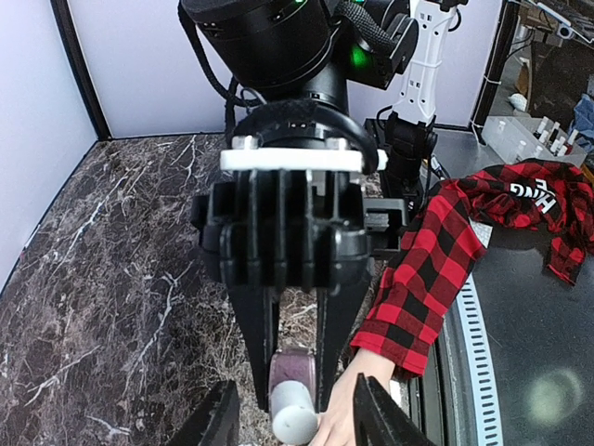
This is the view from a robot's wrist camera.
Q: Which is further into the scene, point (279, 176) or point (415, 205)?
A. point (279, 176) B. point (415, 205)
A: B. point (415, 205)
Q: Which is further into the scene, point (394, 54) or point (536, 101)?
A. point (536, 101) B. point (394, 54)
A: A. point (536, 101)
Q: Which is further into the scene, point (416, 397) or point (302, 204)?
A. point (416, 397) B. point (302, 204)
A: A. point (416, 397)
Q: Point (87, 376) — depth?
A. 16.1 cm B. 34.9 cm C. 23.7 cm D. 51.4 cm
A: B. 34.9 cm
